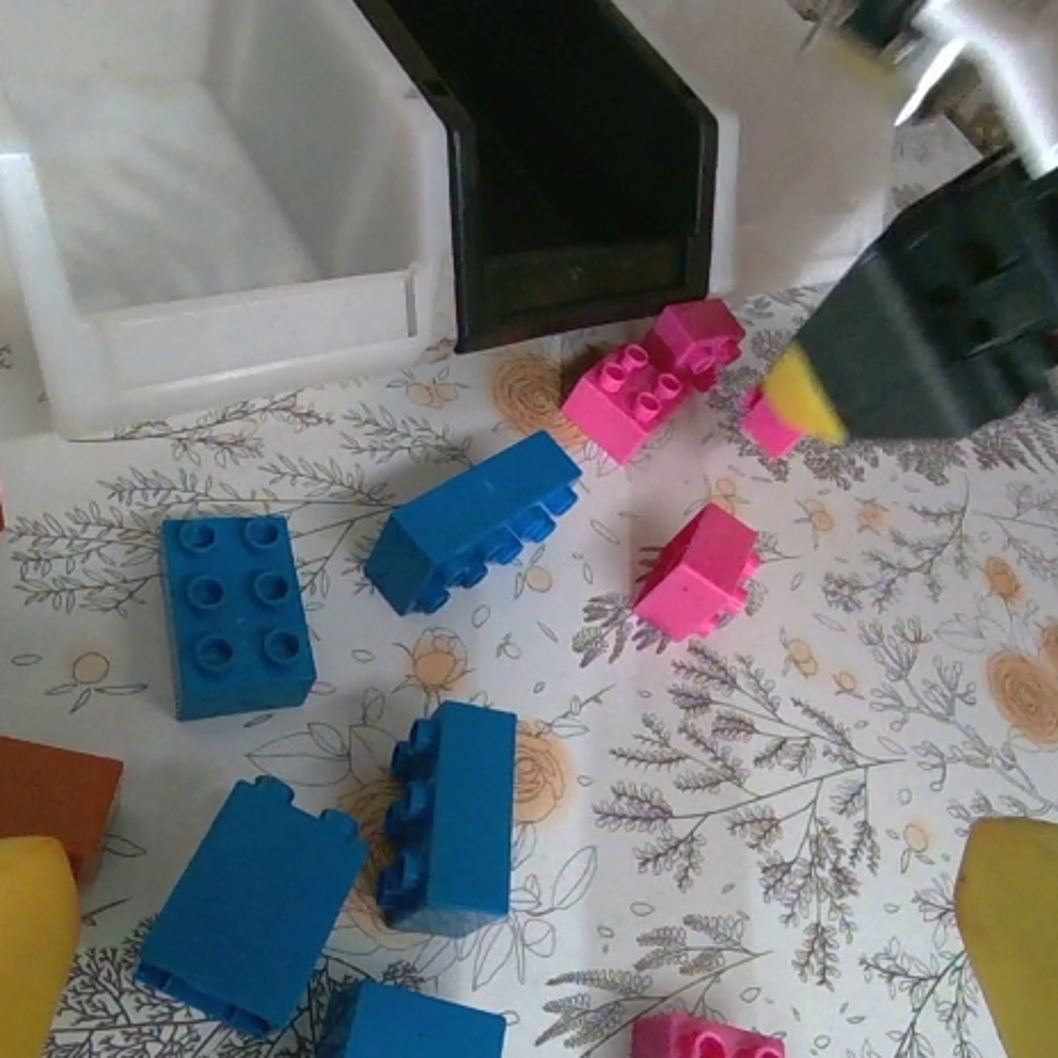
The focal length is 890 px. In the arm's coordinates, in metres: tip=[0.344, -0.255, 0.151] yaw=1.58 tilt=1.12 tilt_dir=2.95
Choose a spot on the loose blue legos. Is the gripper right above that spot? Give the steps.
Loose blue legos: at (251, 901)
Going straight down, the gripper lands at: (292, 1037)
Offset right in the picture ≈ -0.016 m
Offset up in the picture ≈ 0.019 m
Picture right, in the arm's axes = (cos(yaw), sin(yaw)) = (cos(1.58), sin(1.58)) = (-0.009, 1.000)
Picture up, in the arm's axes = (-sin(yaw), cos(yaw)) = (-1.000, -0.009)
Move = offset right × picture right + offset up × picture up = -0.016 × (-0.009, 1.000) + 0.019 × (-1.000, -0.009) = (-0.019, -0.016) m
Goal = tip + move = (0.344, -0.255) + (-0.019, -0.016) = (0.325, -0.271) m
Length of the move = √((-0.019)² + (-0.016)²) = 0.025 m
Lined up (within 0.02 m)? 0.025 ≥ 0.02, so no
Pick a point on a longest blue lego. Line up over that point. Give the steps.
Longest blue lego: at (479, 521)
Going straight down, the gripper lands at: (292, 1037)
Offset right in the picture ≈ 0.030 m
Offset up in the picture ≈ 0.124 m
Picture right, in the arm's axes = (cos(yaw), sin(yaw)) = (cos(1.58), sin(1.58)) = (-0.009, 1.000)
Picture up, in the arm's axes = (-sin(yaw), cos(yaw)) = (-1.000, -0.009)
Move = offset right × picture right + offset up × picture up = 0.030 × (-0.009, 1.000) + 0.124 × (-1.000, -0.009) = (-0.124, 0.029) m
Goal = tip + move = (0.344, -0.255) + (-0.124, 0.029) = (0.220, -0.226) m
Length of the move = √((-0.124)² + 0.029²) = 0.127 m
Lined up already (within 0.02 m)? 0.127 ≥ 0.02, so no
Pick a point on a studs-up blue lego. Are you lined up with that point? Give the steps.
Studs-up blue lego: at (235, 612)
Going straight down, the gripper lands at: (292, 1037)
Offset right in the picture ≈ -0.029 m
Offset up in the picture ≈ 0.089 m
Picture right, in the arm's axes = (cos(yaw), sin(yaw)) = (cos(1.58), sin(1.58)) = (-0.009, 1.000)
Picture up, in the arm's axes = (-sin(yaw), cos(yaw)) = (-1.000, -0.009)
Move = offset right × picture right + offset up × picture up = -0.029 × (-0.009, 1.000) + 0.089 × (-1.000, -0.009) = (-0.089, -0.030) m
Goal = tip + move = (0.344, -0.255) + (-0.089, -0.030) = (0.255, -0.285) m
Length of the move = √((-0.089)² + (-0.030)²) = 0.094 m
Lined up (within 0.02 m)? 0.094 ≥ 0.02, so no
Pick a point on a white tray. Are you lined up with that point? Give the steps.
White tray: at (217, 343)
Going straight down, the gripper lands at: (292, 1037)
Offset right in the picture ≈ -0.048 m
Offset up in the picture ≈ 0.155 m
Picture right, in the arm's axes = (cos(yaw), sin(yaw)) = (cos(1.58), sin(1.58)) = (-0.009, 1.000)
Picture up, in the arm's axes = (-sin(yaw), cos(yaw)) = (-1.000, -0.009)
Move = offset right × picture right + offset up × picture up = -0.048 × (-0.009, 1.000) + 0.155 × (-1.000, -0.009) = (-0.155, -0.049) m
Goal = tip + move = (0.344, -0.255) + (-0.155, -0.049) = (0.189, -0.304) m
Length of the move = √((-0.155)² + (-0.049)²) = 0.163 m
Lined up (within 0.02 m)? 0.163 ≥ 0.02, so no
